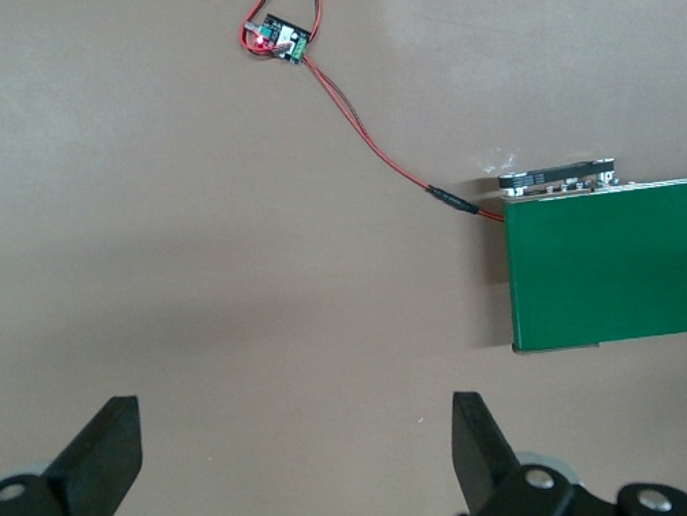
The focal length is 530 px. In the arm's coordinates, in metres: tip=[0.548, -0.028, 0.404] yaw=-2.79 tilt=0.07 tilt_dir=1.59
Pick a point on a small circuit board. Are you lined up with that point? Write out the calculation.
Small circuit board: at (288, 39)
Going straight down, the gripper lands at: (332, 203)
Offset right in the picture ~ -0.042 m
Offset up in the picture ~ 0.171 m
Picture right, in the arm's axes = (cos(yaw), sin(yaw)) = (cos(-2.79), sin(-2.79)) = (-0.939, -0.344)
Picture up, in the arm's axes = (-sin(yaw), cos(yaw)) = (0.344, -0.939)
Move = offset right * picture right + offset up * picture up = -0.042 * (-0.939, -0.344) + 0.171 * (0.344, -0.939) = (0.098, -0.146) m
New position = tip + move = (0.548, -0.028) + (0.098, -0.146) = (0.646, -0.174) m
Length of the move = sqrt(0.098**2 + (-0.146)**2) = 0.176 m
Lined up (within 0.02 m)? 0.176 >= 0.02, so no
